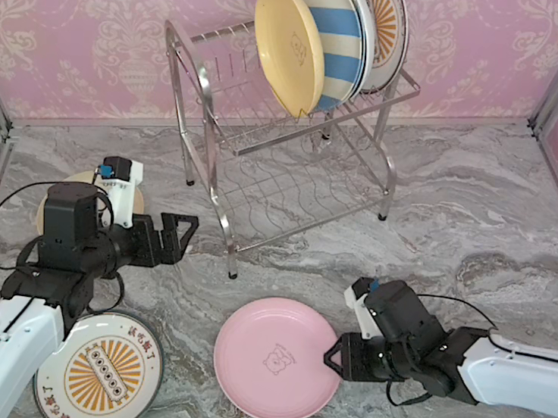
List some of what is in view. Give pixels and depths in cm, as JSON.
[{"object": "yellow plate", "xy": [289, 56], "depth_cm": 86.0}, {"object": "blue white striped plate", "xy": [343, 42], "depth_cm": 79.0}, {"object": "chrome two-tier dish rack", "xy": [269, 175], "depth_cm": 107.6}]
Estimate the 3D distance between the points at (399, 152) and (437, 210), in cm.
16.4
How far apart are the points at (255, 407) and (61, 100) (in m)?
0.769
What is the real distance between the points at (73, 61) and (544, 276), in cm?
98.3
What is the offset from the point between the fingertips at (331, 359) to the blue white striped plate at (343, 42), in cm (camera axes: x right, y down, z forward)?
0.1, -47.7, -9.9
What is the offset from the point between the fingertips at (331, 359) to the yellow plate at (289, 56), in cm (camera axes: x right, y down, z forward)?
-6.8, -47.3, -2.9
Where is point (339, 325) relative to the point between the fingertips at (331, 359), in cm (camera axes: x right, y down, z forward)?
2.1, -3.8, 5.3
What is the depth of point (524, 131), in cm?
123.6
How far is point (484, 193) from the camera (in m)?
1.118
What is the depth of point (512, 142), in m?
1.207
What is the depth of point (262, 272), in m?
1.004
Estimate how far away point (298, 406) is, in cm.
84.3
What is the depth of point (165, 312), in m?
0.957
